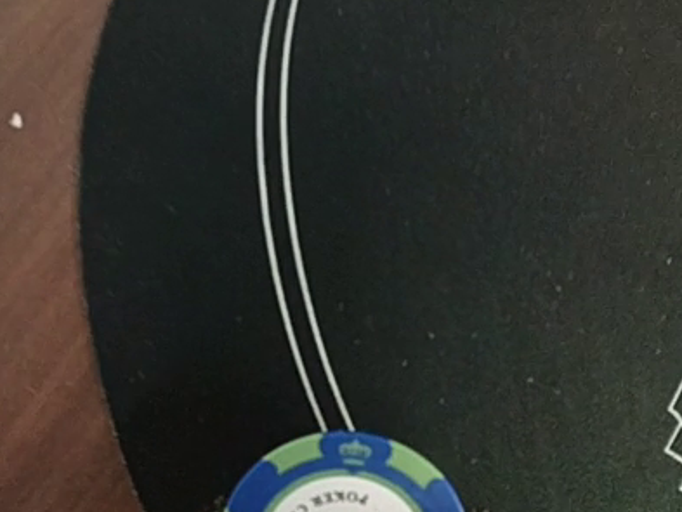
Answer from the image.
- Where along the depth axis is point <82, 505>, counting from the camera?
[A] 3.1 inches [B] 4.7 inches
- B
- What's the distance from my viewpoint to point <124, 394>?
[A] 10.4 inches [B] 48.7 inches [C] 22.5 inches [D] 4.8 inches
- D
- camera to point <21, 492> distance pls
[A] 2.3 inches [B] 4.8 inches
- B
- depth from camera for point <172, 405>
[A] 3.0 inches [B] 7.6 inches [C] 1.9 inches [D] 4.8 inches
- D
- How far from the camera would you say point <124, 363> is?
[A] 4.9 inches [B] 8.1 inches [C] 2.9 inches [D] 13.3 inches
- A
